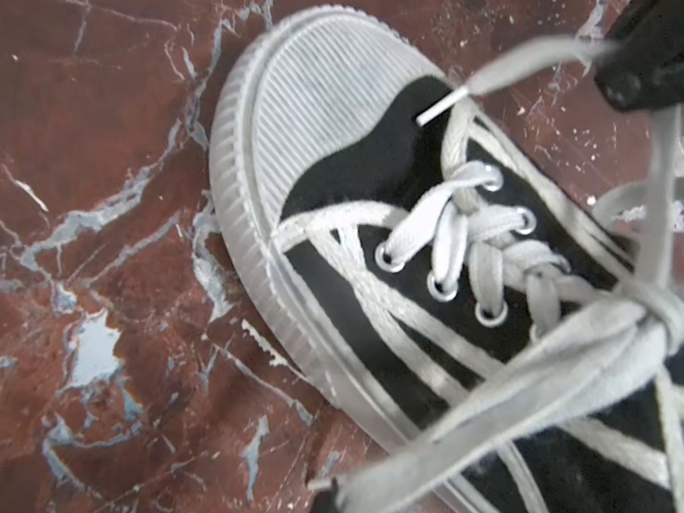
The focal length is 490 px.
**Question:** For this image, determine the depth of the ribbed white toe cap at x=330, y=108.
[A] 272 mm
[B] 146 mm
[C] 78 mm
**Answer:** B

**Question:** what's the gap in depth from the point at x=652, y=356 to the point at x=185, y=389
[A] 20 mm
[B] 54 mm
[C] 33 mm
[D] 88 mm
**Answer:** B

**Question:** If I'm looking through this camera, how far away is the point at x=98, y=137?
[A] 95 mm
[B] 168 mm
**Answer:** B

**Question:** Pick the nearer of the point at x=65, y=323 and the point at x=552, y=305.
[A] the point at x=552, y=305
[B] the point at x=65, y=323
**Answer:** A

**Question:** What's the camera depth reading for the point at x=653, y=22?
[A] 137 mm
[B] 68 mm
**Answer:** A

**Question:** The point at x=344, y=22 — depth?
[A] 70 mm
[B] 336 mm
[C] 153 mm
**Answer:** C

